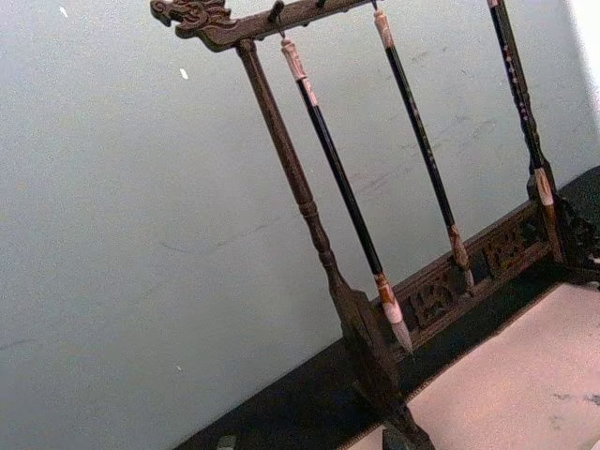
Could you work out the distance between point (x=29, y=80) and point (x=123, y=141)? I need it in inches.
4

Give me the depth of point (x=350, y=393). I need it in inches.
14

What is the depth value of point (x=37, y=225)? I need it in inches.
13

In this picture, how far from the camera is point (x=29, y=80)? I need it in inches.
13

Camera-wise, point (x=517, y=342) or point (x=311, y=352), which is closer?
point (x=517, y=342)

